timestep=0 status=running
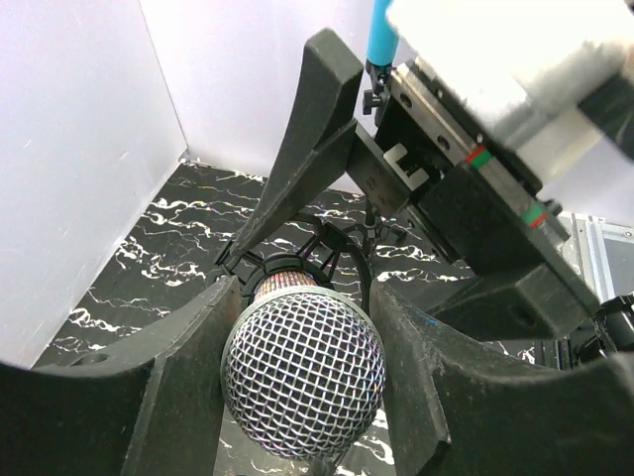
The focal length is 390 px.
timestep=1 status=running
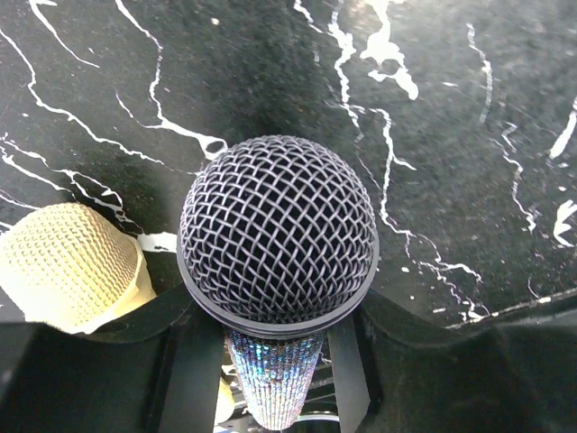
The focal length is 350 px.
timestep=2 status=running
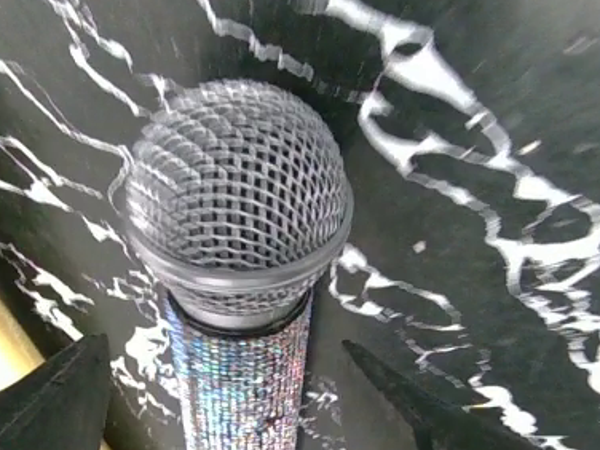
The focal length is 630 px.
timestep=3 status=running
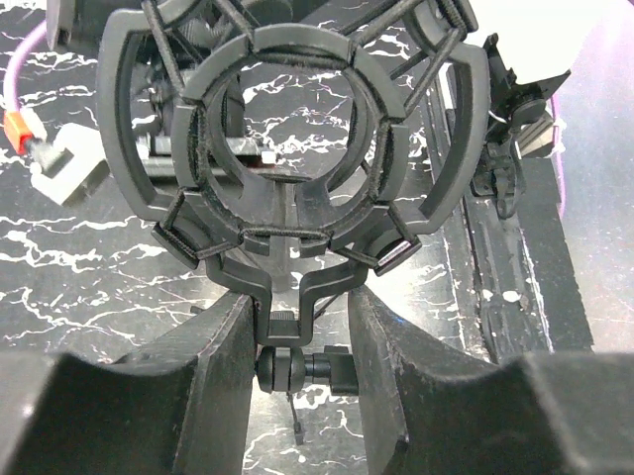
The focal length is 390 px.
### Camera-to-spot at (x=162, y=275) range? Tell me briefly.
454mm, roughly.

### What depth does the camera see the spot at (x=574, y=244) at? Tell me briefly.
About 486mm from the camera.

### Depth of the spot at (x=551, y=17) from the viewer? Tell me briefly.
Roughly 323mm.

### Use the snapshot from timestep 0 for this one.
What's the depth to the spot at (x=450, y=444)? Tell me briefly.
Somewhere near 69mm.

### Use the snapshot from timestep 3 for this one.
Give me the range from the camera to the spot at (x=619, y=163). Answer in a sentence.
The depth is 519mm.

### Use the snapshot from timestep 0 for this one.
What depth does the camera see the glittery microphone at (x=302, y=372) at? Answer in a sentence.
The camera is 105mm from the glittery microphone at (x=302, y=372).

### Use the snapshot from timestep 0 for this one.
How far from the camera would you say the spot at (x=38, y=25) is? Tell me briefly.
Close to 486mm.

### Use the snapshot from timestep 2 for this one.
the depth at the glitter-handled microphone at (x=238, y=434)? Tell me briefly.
Looks like 180mm.

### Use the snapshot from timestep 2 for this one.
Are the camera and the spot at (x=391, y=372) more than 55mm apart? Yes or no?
yes

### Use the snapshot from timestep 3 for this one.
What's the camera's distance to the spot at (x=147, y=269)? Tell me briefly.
Approximately 455mm.

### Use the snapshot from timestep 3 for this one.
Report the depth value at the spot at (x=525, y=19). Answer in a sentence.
I'd say 342mm.

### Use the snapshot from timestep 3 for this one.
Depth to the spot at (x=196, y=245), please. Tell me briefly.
Roughly 116mm from the viewpoint.

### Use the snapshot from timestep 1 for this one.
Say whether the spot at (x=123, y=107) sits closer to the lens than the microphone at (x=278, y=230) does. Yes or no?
no

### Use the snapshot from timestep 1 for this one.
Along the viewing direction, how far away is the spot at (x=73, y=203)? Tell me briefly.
152mm.

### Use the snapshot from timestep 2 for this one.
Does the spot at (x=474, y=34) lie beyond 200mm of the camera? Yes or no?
no

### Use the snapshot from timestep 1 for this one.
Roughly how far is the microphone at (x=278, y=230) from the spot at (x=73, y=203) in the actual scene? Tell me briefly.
About 114mm, straight-line.

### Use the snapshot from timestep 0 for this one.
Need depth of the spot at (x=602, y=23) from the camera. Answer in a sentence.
That's 64mm.

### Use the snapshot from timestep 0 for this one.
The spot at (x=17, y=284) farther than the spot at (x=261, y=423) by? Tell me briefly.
by 422mm

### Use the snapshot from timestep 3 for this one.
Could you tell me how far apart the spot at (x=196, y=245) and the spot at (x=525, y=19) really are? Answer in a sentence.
The distance is about 377mm.

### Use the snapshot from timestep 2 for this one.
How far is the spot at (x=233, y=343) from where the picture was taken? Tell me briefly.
About 149mm.

